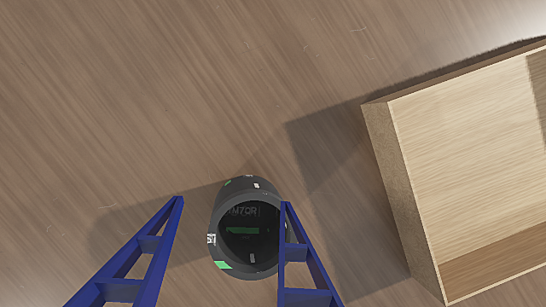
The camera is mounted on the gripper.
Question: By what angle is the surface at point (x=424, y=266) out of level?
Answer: About 90 degrees.

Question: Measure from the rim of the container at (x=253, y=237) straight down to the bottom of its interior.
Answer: About 65 mm.

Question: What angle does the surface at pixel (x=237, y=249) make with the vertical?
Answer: About 0 degrees.

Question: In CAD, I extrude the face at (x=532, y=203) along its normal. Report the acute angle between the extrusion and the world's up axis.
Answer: About 0 degrees.

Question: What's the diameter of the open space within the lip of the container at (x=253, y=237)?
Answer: About 48 mm.

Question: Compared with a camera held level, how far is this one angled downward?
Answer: About 81 degrees.

